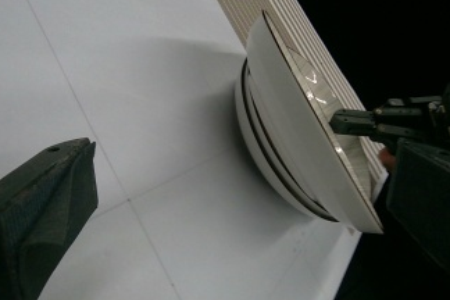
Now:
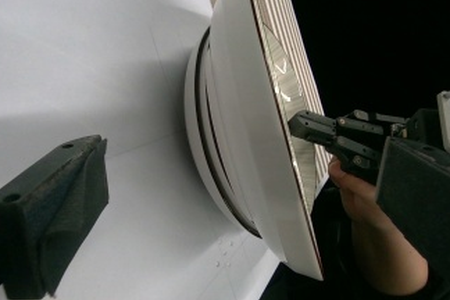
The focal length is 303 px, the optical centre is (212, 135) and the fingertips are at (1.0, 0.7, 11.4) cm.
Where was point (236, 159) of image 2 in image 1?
[295, 158]
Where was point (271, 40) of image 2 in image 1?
[298, 59]
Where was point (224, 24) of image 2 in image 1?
[257, 55]
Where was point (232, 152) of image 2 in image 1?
[289, 151]
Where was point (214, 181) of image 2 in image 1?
[279, 179]
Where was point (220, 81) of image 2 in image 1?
[264, 95]
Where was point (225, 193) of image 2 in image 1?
[290, 187]
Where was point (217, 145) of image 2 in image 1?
[274, 148]
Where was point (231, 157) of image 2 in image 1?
[290, 156]
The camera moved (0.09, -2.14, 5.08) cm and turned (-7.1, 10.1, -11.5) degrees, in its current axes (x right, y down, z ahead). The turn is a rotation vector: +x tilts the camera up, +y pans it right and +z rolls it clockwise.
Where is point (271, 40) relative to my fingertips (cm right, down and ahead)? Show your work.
Match in image 1: (298, 59)
Lens distortion: small
Without the rotation = (298, 59) rotated by (7.1, -10.1, 11.5) degrees = (262, 35)
Parallax in x = 262 - 271 = -9 px, too small to triangulate
Depth: about 27.9 cm
Right of the camera = (x - centre x) * depth / focal length = (271 - 212) * 27.9 / 303 = 5.4 cm
Down from the camera = (y - centre y) * depth / focal length = (40 - 135) * 27.9 / 303 = -8.7 cm
Offset = (right, down, depth) - fingertips = (5.4, -8.7, 27.9) - (1.0, 0.7, 11.4) = (4.4, -9.4, 16.5) cm
Is that point where the fingertips would close? no
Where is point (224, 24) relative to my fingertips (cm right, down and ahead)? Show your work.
Match in image 1: (257, 55)
Lens distortion: small
Without the rotation = (257, 55) rotated by (7.1, -10.1, 11.5) degrees = (223, 21)
Parallax in y = 21 - 24 = -3 px, too small to triangulate
Depth: about 13.3 cm
Right of the camera = (x - centre x) * depth / focal length = (224 - 212) * 13.3 / 303 = 0.5 cm
Down from the camera = (y - centre y) * depth / focal length = (24 - 135) * 13.3 / 303 = -4.9 cm
Offset = (right, down, depth) - fingertips = (0.5, -4.9, 13.3) - (1.0, 0.7, 11.4) = (-0.5, -5.6, 1.9) cm
Is that point where the fingertips would close? no
